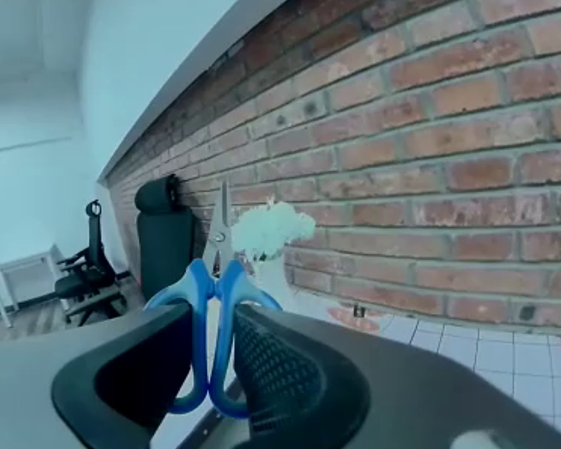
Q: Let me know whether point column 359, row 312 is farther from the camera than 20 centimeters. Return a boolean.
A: true
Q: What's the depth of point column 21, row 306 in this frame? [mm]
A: 1660 millimeters
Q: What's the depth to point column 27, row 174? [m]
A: 1.642 meters
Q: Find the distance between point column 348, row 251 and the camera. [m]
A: 0.519 meters
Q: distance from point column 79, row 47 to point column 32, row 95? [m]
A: 0.996 meters
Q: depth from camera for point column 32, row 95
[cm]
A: 149.3 centimeters
